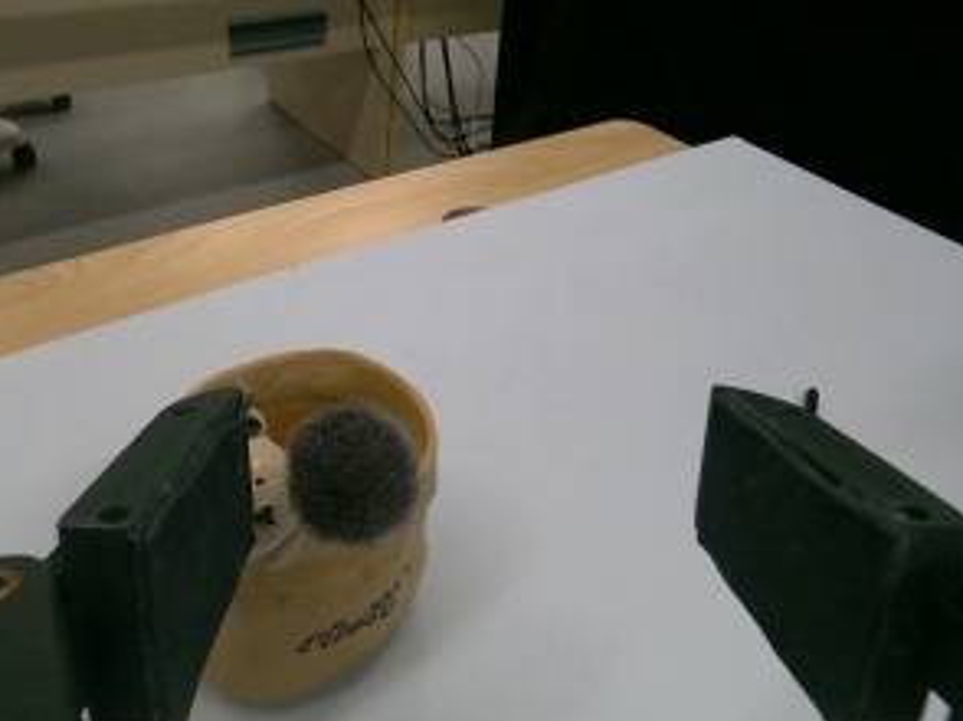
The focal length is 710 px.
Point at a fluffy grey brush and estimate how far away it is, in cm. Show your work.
Pixel: (352, 453)
Edges: (353, 404), (353, 542)
Apparent size = 542 - 404 = 138 px
Physical size ≈ 2.2 cm
Depth = focal length * physical size / apparent size = 710 * 2.2 / 138 = 11.3 cm
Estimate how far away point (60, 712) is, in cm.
5.2
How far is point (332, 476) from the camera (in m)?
0.116
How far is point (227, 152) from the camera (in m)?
1.813
